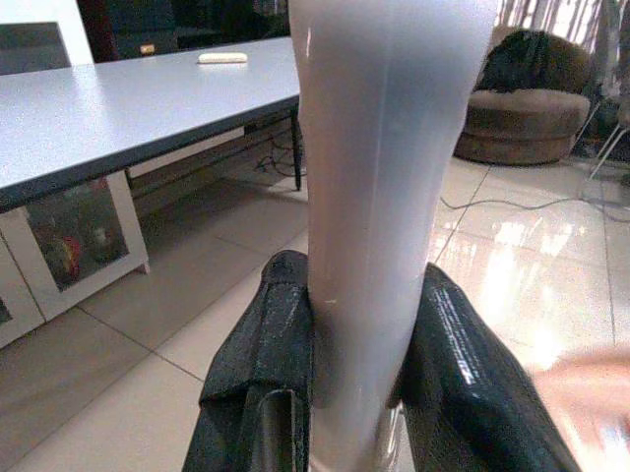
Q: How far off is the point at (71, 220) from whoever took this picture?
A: 112.1 cm
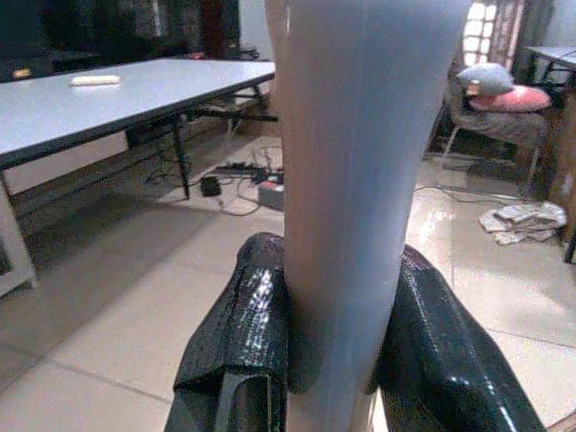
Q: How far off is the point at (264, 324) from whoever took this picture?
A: 6.1 cm
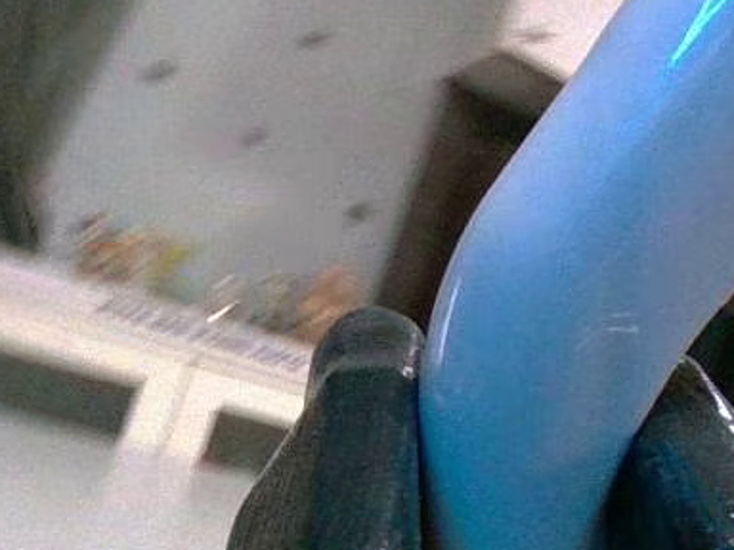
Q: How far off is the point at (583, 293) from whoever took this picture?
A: 6.2 cm
